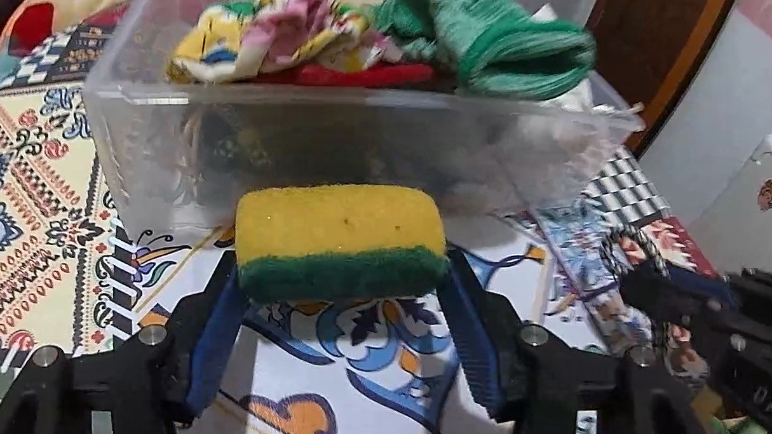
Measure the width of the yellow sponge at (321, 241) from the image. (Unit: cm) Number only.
3.3
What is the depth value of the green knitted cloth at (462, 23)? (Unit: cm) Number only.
12.7
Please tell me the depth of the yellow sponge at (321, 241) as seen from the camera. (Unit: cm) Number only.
10.4
